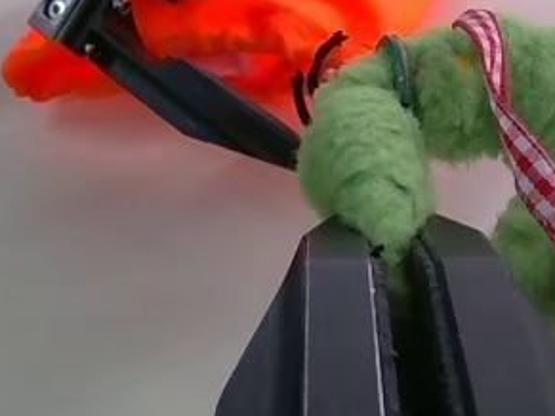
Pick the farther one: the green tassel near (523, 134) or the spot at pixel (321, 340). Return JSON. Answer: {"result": "green tassel near (523, 134)"}
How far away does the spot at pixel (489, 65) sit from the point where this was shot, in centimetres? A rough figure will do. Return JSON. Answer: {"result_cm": 12}
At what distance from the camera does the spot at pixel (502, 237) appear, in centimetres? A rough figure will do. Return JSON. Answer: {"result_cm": 11}
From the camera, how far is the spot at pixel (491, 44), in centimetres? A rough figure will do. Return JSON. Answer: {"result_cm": 12}
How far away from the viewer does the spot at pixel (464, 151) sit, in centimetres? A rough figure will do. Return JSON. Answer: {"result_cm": 12}
